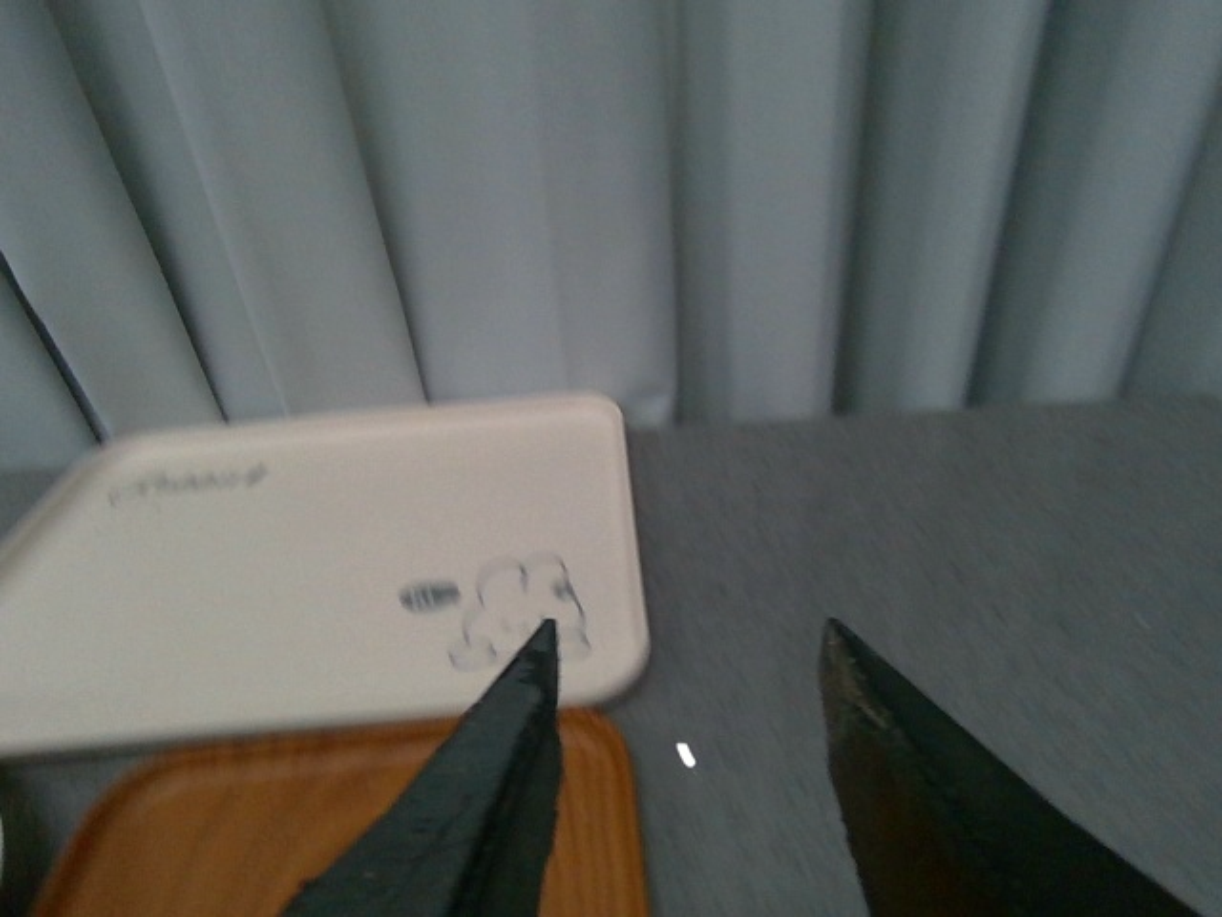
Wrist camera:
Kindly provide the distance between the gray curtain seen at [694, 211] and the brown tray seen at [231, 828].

Roughly 0.399 m.

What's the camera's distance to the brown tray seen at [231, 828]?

Roughly 0.309 m.

